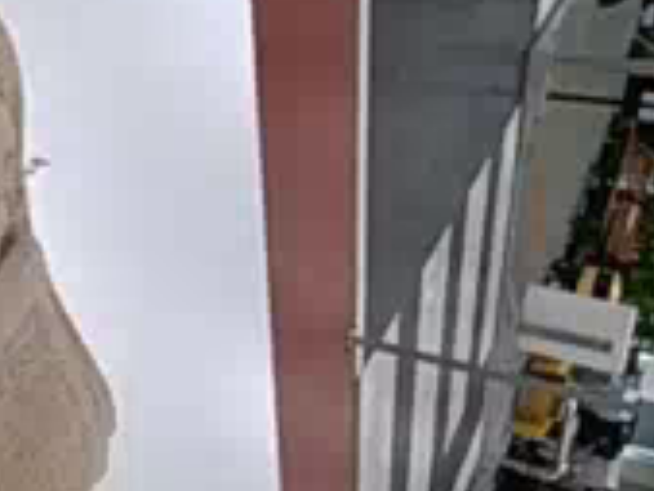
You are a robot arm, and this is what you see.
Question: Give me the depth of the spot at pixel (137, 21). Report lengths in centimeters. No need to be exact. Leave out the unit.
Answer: 38

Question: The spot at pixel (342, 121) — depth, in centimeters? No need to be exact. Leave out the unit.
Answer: 313

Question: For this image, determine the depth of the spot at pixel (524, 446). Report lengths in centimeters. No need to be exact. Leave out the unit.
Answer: 919

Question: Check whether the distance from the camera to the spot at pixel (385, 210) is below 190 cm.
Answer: no

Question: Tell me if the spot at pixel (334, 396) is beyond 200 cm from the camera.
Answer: yes

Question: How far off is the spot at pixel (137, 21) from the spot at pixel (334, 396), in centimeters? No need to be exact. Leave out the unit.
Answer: 338

